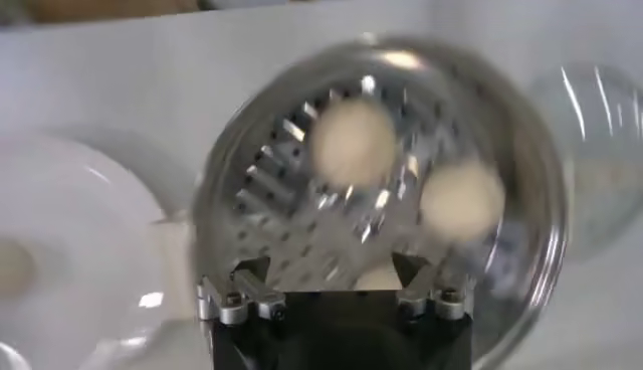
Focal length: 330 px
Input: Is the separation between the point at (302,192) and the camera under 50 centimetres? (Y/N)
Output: Y
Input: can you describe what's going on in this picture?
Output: a gripper is reaching over a shiny round metal container with holes in its base and some pale round pieces inside. there's a white dish on the left and a clear see-through dish or lid on the right, all on a light surface. the shot is a bit blurry.
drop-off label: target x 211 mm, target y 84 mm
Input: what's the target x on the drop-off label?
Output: the target x is 211 mm.
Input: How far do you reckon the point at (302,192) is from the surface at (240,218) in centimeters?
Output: around 6.1 centimetres
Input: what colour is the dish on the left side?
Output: white
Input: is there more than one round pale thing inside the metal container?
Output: yes, there's more than one in there.
